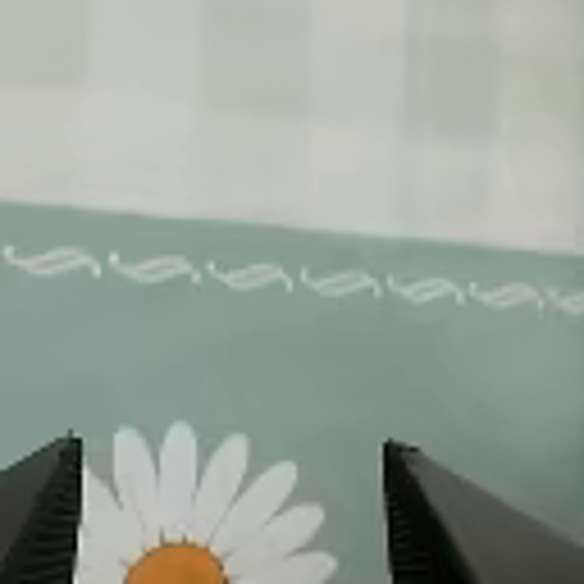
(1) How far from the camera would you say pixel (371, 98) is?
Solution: 40.1 cm
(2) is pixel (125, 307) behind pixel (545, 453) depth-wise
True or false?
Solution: false
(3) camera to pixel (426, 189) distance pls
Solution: 40.9 cm
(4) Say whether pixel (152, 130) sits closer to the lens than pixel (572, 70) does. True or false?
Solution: true
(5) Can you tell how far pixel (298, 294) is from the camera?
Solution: 39.0 cm
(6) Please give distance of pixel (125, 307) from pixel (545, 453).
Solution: 17.5 cm
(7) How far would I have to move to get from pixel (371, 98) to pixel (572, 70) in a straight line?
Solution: 8.8 cm
